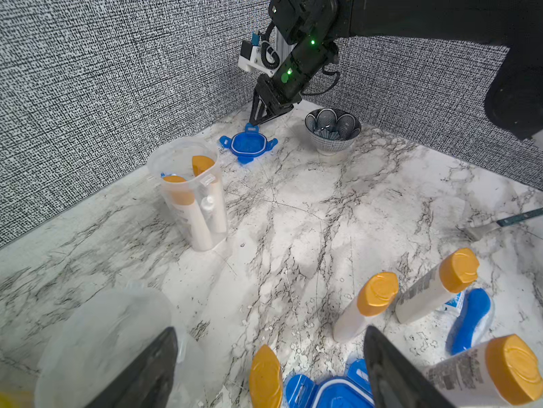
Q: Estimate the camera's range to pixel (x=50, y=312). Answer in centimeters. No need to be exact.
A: 27
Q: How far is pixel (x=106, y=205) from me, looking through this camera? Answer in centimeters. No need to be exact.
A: 37
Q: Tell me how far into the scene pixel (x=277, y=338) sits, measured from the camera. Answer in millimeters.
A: 268
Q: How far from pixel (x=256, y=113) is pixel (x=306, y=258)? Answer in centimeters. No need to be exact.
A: 30
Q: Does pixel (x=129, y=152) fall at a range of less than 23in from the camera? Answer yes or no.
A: Yes.
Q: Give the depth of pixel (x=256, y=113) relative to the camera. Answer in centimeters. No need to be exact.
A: 48
